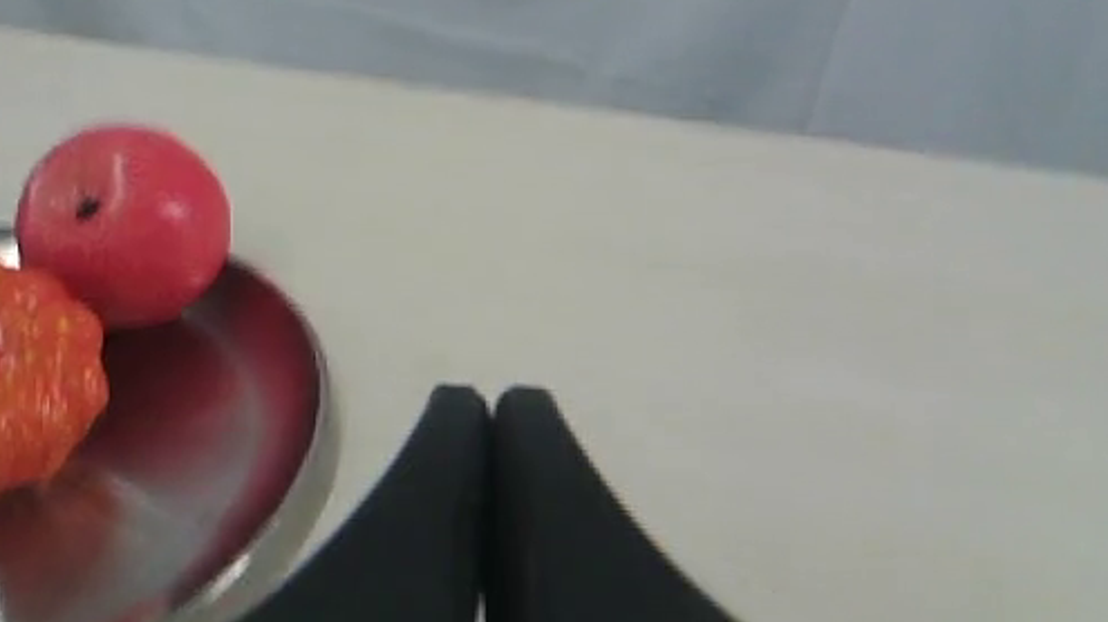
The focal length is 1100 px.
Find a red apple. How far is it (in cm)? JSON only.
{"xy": [121, 213], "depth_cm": 44.4}
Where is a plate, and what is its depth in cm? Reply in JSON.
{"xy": [27, 602], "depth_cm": 35.3}
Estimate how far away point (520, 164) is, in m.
0.652
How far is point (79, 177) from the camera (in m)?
0.445
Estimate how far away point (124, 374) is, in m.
0.452
